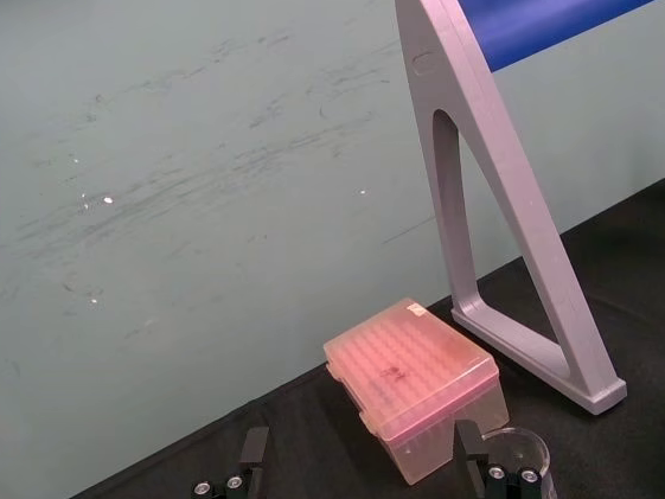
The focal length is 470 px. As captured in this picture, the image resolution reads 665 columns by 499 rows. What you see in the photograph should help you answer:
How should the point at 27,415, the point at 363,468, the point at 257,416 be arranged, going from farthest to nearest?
the point at 27,415 > the point at 257,416 > the point at 363,468

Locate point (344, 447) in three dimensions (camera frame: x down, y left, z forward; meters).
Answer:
(0.152, -0.009, 0.355)

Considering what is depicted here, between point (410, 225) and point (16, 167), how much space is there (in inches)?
21.40

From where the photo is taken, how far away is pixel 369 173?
2.342 feet

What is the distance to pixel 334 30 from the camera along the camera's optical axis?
64.4cm

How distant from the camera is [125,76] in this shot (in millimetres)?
590

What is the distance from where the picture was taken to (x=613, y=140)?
82.4 centimetres

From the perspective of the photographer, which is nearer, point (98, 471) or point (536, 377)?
point (536, 377)

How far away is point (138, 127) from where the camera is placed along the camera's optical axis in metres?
0.609

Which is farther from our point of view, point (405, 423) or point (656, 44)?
point (656, 44)

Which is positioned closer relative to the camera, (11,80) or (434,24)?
(434,24)

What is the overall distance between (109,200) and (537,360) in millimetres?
549

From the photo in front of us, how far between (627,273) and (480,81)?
0.749ft

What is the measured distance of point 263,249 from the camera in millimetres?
702

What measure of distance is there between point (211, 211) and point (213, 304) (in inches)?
5.52

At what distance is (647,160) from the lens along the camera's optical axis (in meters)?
0.864

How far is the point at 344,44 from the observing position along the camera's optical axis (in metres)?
0.653

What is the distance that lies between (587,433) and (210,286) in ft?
1.772

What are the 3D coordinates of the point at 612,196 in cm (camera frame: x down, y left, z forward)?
(-10.0, -52.1, 85.8)

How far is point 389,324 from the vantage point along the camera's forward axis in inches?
14.57

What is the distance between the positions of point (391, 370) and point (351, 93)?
468mm

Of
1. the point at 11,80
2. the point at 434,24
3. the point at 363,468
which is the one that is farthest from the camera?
the point at 11,80

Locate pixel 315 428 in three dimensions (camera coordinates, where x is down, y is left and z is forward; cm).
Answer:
(15.0, 1.4, 38.9)
